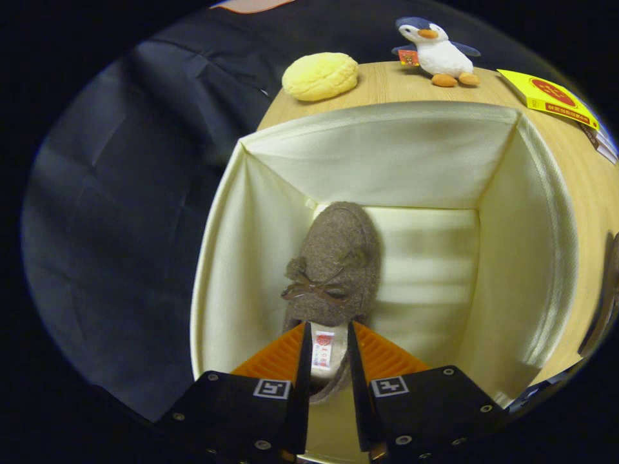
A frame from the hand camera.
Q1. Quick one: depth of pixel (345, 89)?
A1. Estimated at 32.7 cm.

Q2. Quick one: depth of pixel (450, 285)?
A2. Estimated at 18.0 cm.

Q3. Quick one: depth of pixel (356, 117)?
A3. Estimated at 10.1 cm.

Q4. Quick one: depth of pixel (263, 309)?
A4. Estimated at 17.4 cm.

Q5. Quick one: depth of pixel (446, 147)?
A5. Estimated at 10.4 cm.

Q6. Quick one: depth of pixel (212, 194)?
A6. Estimated at 71.5 cm.

